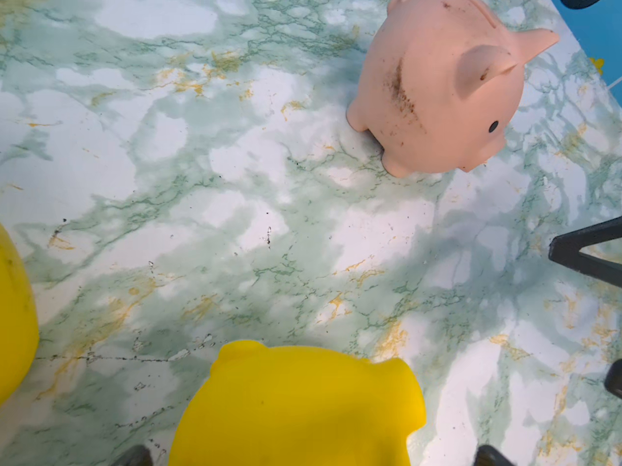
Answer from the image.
Give the sideways, vertical and forward/back distances from the fingertips to the pale pink piggy bank. (in millimeters) Return JSON. Use signs: + is left and down and forward.

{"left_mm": -84, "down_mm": -90, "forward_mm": 171}

